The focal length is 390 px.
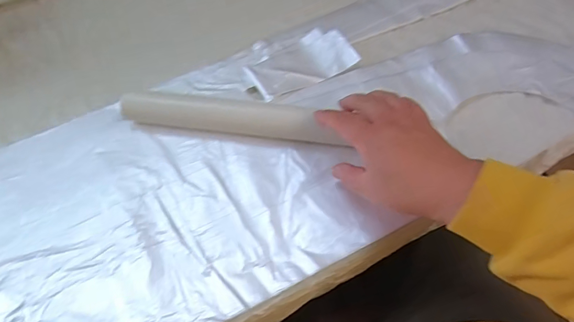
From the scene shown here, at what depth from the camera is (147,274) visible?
37.3cm

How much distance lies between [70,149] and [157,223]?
0.149 meters

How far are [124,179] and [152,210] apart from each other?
5.4cm

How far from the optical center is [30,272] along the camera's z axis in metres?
0.374

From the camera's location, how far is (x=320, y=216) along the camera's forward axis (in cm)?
40.0

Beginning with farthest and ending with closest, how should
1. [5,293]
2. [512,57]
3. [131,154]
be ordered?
[512,57]
[131,154]
[5,293]

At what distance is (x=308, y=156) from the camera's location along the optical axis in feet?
1.430

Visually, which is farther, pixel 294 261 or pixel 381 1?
pixel 381 1

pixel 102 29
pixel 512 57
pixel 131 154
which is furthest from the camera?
pixel 102 29

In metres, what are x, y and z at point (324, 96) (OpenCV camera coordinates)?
(0.046, -0.079, 0.476)

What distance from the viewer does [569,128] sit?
0.444 m

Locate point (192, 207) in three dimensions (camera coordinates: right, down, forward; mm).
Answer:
(-100, 49, 411)

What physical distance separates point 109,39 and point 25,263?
1.116ft

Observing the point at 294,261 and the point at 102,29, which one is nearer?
the point at 294,261

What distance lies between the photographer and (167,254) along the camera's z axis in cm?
38.4

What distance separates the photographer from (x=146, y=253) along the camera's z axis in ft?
1.260

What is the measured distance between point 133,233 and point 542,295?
1.196 feet

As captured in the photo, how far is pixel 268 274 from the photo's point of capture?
1.217 feet

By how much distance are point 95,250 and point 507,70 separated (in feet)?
1.750

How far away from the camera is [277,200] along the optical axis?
0.410m

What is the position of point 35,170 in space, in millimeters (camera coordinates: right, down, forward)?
(-284, 10, 435)

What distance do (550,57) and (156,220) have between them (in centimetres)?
52.5

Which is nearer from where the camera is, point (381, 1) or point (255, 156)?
point (255, 156)
